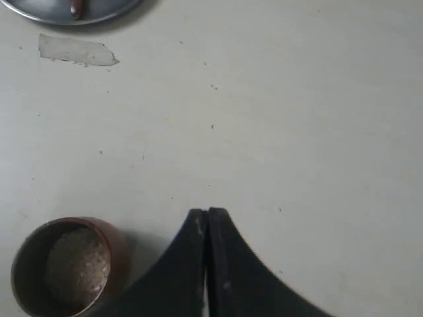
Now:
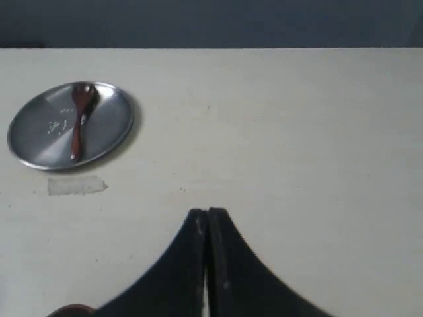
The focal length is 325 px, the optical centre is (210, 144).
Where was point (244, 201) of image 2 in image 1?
[285, 117]
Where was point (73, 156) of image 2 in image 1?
[73, 10]
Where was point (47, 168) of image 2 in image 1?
[38, 18]
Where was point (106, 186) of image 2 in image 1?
[116, 61]
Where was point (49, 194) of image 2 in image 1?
[41, 55]
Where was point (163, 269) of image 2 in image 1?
on the gripper
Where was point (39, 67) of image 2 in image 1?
out of view
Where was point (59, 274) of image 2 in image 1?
[52, 160]
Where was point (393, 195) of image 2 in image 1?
out of view
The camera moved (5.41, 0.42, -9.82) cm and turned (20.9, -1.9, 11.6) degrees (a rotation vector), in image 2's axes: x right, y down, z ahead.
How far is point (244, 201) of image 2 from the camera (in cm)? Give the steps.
Match in image 1: (285, 117)
Lens distortion: small
Corrected for the turn = (285, 117) rotated by (-20.9, 1.9, -11.6) degrees = (304, 221)
Shift in x = 304 − 244 = 60 px
Pixels from centre = 304 − 210 = 94 px
Depth = (focal length × move right − pixels from centre × move ahead) ÷ shift = (325 × 5.41 − 94 × (-9.82)) ÷ 60 = (1758.25 − (-923.08)) ÷ 60 = 2681.33 ÷ 60 = 44.7 cm
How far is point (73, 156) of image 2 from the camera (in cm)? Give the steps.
Match in image 1: (73, 10)
Lens distortion: small
Corrected for the turn = (73, 10) rotated by (-20.9, 1.9, -11.6) degrees = (83, 162)
Shift in x = 83 − 73 = 10 px
Pixels from centre = 83 − 210 = -127 px
Depth = (focal length × move right − pixels from centre × move ahead) ÷ shift = (325 × 5.41 − (-127) × (-9.82)) ÷ 10 = (1758.25 − 1247.14) ÷ 10 = 511.11 ÷ 10 = 51.1 cm
